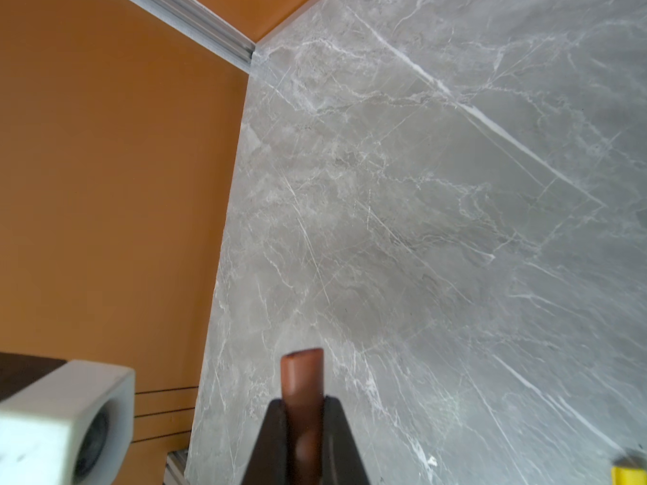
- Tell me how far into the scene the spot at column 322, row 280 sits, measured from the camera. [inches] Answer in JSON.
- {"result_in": 14.5}
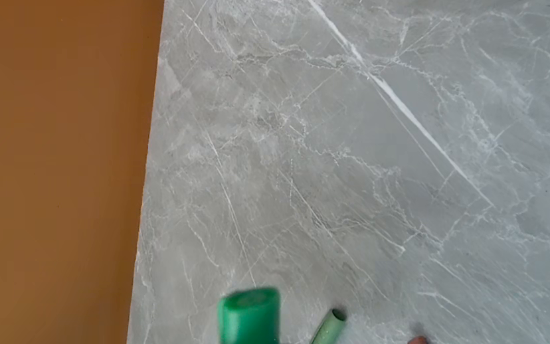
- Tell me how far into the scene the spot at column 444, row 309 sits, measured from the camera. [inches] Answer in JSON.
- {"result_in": 12.1}
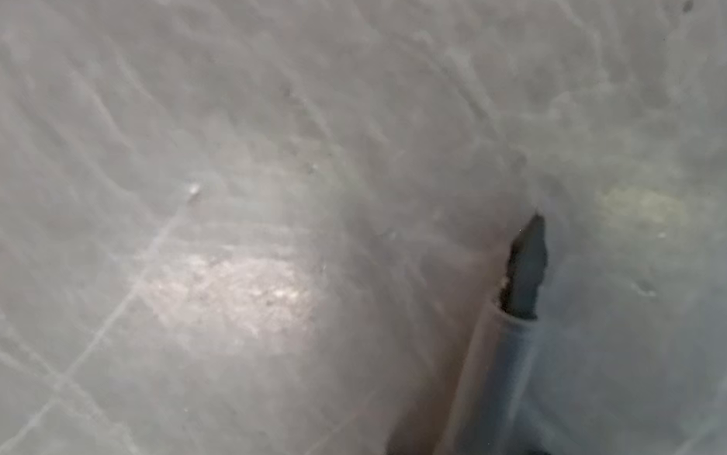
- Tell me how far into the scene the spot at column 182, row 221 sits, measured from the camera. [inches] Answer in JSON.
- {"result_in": 3.5}
